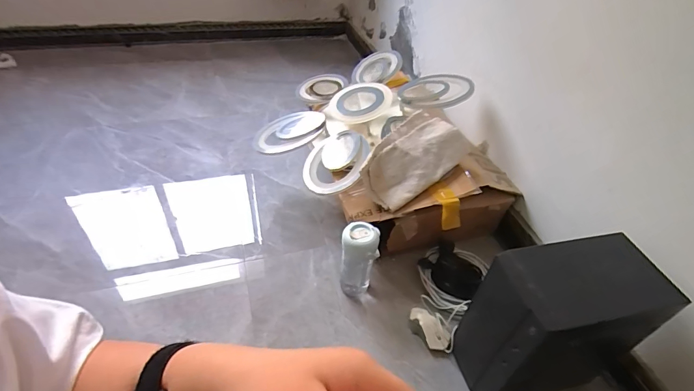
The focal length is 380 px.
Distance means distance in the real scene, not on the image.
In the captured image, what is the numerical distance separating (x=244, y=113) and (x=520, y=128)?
1.02 m

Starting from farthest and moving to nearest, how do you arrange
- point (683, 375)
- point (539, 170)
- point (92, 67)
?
point (92, 67)
point (539, 170)
point (683, 375)

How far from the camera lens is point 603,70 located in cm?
96.0

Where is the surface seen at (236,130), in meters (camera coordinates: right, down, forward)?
(-0.425, -0.250, 1.483)

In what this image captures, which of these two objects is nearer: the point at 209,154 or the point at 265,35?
the point at 209,154

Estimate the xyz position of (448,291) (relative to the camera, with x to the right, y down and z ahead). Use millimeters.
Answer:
(265, 250, 1002)

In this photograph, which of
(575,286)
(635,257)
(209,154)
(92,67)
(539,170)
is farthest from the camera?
(92,67)

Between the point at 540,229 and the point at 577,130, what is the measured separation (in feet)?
0.90

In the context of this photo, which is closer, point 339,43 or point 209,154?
point 209,154

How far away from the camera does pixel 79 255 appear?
1.03 metres

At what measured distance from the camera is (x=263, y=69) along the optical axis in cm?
179.2

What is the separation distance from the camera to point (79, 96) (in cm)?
150.2

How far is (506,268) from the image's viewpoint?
2.277 ft

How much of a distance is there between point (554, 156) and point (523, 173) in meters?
0.10

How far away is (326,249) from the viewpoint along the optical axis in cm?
110.9

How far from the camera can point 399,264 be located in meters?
1.08

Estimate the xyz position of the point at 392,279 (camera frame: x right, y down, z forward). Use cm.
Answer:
(12.5, 23.3, 106.1)

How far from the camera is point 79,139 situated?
1356mm

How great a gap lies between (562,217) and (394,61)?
70.1cm

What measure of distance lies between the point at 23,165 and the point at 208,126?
596 mm

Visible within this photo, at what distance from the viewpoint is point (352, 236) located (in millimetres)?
884

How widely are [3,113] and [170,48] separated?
761mm

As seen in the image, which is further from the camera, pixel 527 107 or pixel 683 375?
pixel 527 107
